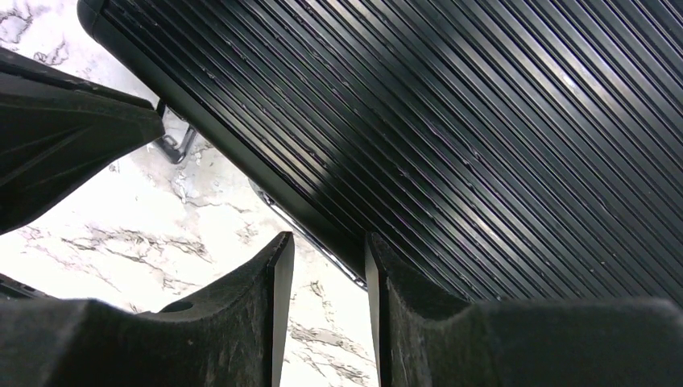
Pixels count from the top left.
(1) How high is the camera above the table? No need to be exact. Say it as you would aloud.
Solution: Twenty centimetres
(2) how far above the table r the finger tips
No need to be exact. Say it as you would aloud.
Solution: Seven centimetres
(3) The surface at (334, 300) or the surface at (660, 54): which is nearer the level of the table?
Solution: The surface at (334, 300)
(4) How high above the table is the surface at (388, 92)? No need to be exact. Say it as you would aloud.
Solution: Six centimetres
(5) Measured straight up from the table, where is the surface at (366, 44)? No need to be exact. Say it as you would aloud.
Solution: Six centimetres
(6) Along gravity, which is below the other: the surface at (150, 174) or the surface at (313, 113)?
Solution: The surface at (150, 174)
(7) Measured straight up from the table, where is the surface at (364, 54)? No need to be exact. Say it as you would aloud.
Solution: Six centimetres
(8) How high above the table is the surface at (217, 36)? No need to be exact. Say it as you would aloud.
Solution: Six centimetres
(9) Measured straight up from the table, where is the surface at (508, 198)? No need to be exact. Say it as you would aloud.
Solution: Six centimetres
